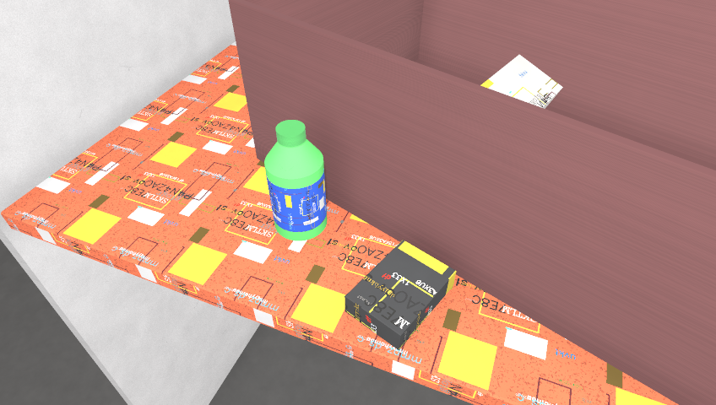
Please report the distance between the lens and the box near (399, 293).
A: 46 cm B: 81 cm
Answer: A
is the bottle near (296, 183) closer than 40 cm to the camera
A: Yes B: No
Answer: B
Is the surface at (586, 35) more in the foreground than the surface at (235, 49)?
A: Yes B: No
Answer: A
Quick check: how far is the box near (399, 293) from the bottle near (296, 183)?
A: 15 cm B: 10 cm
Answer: A
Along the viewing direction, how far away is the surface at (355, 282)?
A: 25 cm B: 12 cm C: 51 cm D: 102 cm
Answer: C
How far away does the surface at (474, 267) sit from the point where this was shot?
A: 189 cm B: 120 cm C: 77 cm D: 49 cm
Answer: D
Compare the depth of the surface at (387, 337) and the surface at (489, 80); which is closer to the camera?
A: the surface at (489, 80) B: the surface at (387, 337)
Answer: B
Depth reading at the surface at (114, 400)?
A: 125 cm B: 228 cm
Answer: A
